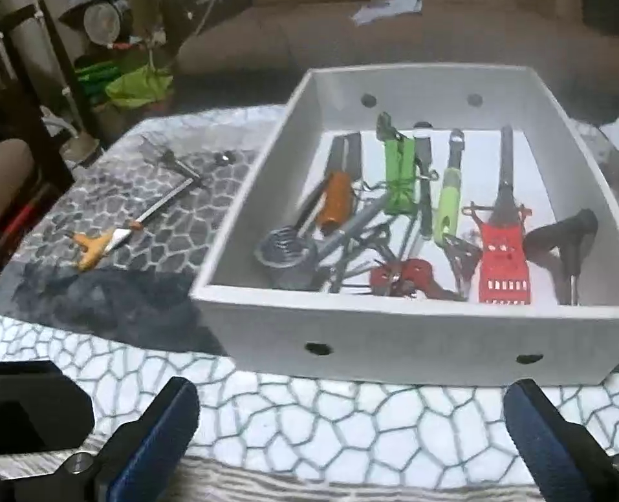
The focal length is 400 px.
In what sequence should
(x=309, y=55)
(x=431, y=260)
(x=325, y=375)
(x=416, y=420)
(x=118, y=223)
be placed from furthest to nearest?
(x=309, y=55) > (x=118, y=223) > (x=431, y=260) > (x=325, y=375) > (x=416, y=420)

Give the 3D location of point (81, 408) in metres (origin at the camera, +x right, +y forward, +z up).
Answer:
(-0.057, 0.080, -0.037)

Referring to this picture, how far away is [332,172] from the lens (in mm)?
447

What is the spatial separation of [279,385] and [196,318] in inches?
4.45

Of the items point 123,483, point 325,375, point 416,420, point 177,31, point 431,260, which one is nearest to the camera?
point 123,483

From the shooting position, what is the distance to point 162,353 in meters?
0.349

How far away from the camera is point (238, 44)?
43.18 inches

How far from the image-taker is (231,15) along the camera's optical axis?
1394 mm

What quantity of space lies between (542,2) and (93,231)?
1.552m

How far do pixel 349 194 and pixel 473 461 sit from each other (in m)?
0.295

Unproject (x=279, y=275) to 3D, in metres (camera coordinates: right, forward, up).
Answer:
(-0.026, 0.341, -0.021)

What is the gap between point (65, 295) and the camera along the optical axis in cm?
42.7

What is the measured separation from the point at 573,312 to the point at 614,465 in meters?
0.168

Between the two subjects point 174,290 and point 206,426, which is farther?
point 174,290

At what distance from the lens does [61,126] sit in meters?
1.201

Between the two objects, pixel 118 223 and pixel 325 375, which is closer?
pixel 325 375

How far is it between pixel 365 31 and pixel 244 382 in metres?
1.017

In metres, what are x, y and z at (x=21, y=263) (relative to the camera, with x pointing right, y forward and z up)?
(-0.442, 0.493, -0.014)

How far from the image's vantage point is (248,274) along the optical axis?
0.334 meters

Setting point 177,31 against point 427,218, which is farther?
point 177,31

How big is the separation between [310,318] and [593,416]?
0.778 ft

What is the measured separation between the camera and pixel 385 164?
494 millimetres

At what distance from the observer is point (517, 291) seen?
0.305m
